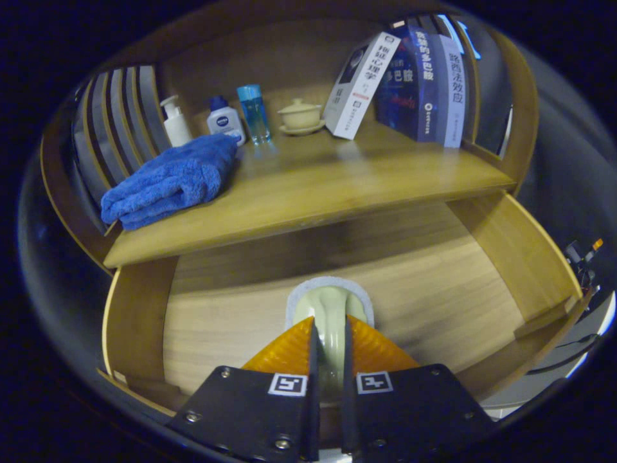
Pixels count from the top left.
> Check whether the surface at (277,272) lies at a greater depth than the surface at (358,359). Reply YES or NO.
YES.
> camera to the surface at (163,204) longer than camera to the surface at (280,256)? Reply YES or NO.
NO.
> is the surface at (493,344) behind the surface at (274,147) depth-wise
Reply YES or NO.
NO.
> How far apart, point to point, are the surface at (493,344) and the surface at (419,299) (m)?
0.128m.
> How far does the camera sit from the surface at (419,299) (m)?
0.212m.
